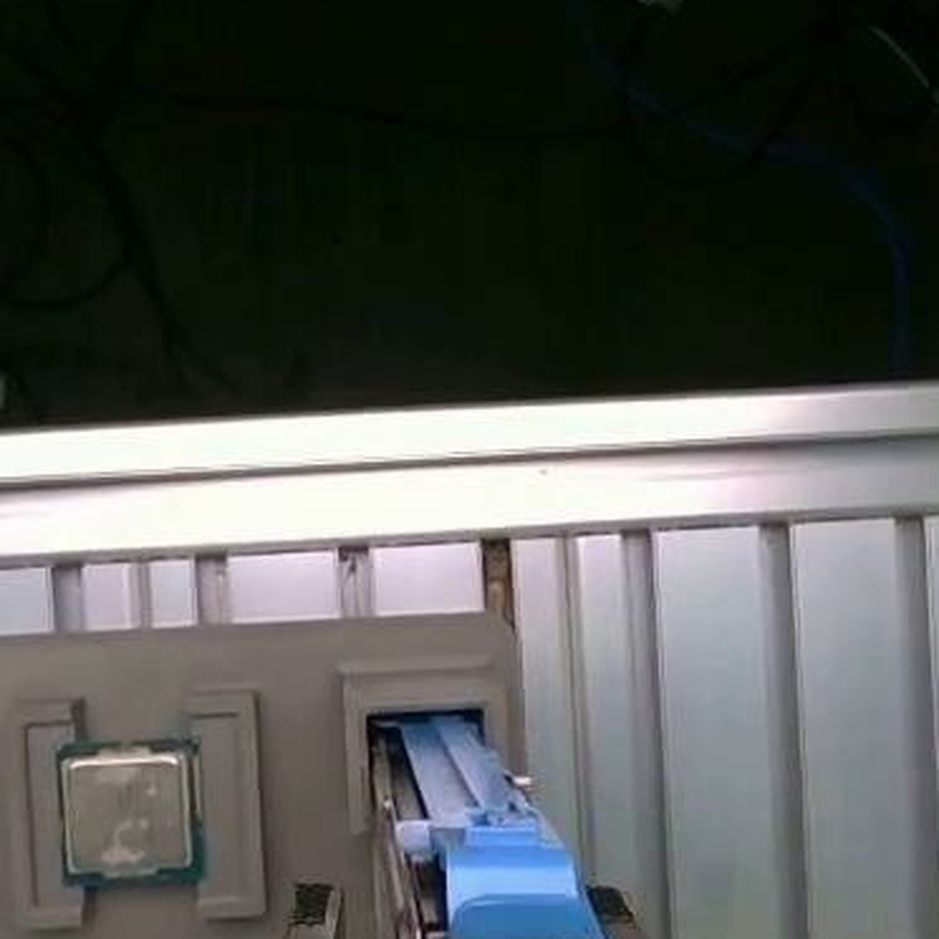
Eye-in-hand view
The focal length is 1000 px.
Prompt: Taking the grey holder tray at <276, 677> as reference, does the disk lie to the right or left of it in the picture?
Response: Right.

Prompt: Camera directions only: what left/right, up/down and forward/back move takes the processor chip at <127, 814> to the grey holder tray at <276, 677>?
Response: Right: 1.4 inches / up: 1.3 inches / forward: 0.5 inches.

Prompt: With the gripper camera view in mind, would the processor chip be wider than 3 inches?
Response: No.

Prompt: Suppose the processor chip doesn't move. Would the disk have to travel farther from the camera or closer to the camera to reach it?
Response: Farther.

